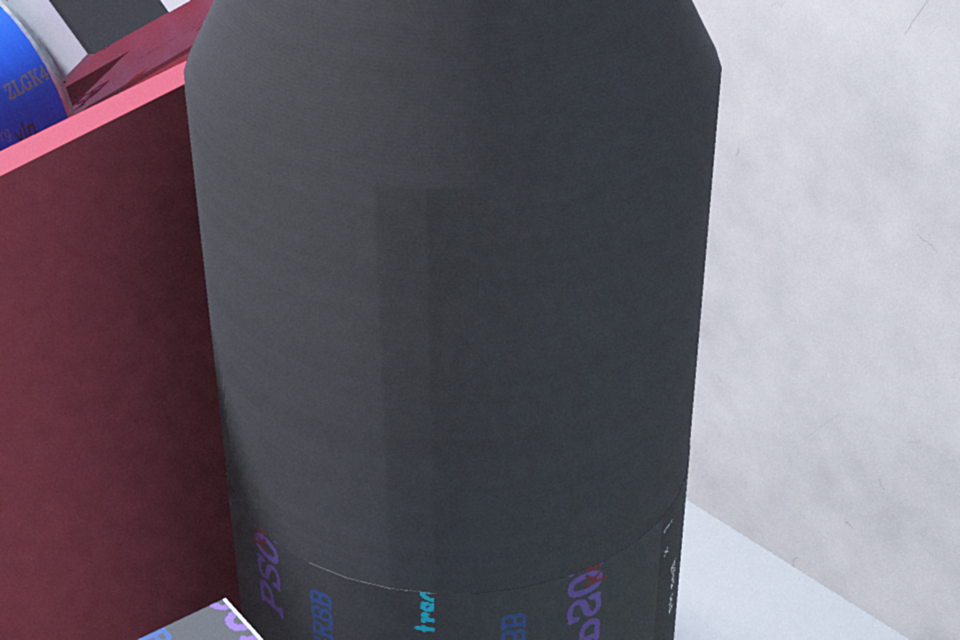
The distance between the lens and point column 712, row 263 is 86.8 centimetres.
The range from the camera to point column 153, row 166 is 29.5 centimetres.
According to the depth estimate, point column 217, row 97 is 25.2 centimetres from the camera.
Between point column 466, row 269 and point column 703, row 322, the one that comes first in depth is point column 466, row 269.
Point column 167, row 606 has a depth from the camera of 34.0 centimetres.
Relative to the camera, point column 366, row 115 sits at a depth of 23.7 centimetres.
